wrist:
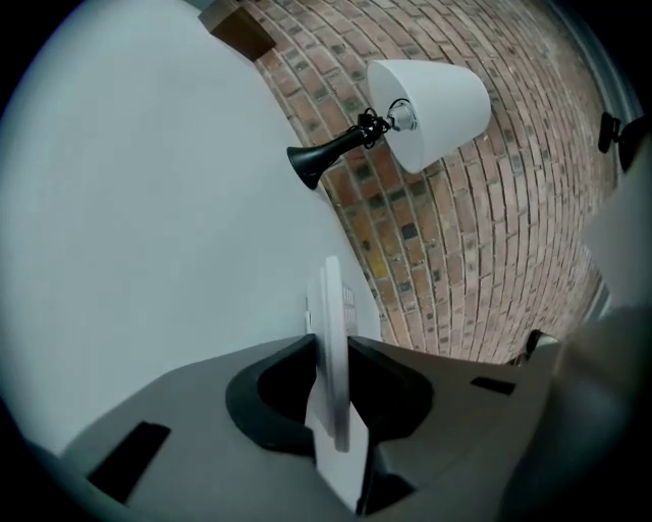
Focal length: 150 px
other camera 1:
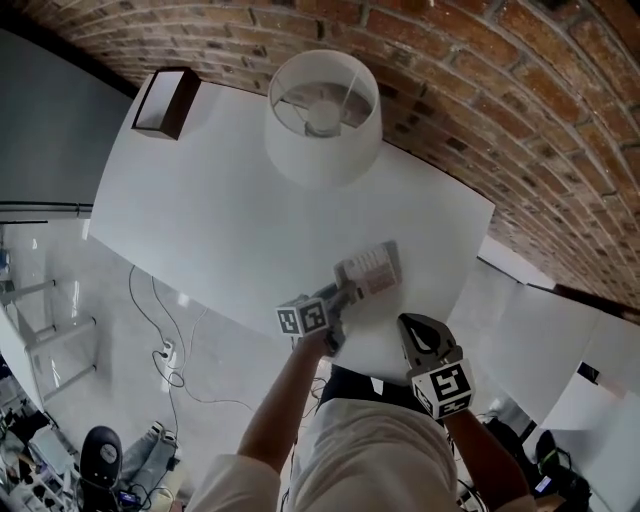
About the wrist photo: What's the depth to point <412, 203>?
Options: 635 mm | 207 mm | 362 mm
362 mm
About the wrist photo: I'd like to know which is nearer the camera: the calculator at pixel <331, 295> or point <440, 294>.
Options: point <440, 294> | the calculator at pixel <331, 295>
the calculator at pixel <331, 295>
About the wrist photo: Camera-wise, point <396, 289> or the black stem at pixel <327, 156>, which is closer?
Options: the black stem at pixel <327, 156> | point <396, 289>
the black stem at pixel <327, 156>
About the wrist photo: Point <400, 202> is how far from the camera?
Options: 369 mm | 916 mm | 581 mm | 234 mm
369 mm
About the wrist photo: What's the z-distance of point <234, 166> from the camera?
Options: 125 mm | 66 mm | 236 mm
125 mm
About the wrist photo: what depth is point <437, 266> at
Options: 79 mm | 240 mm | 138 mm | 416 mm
416 mm
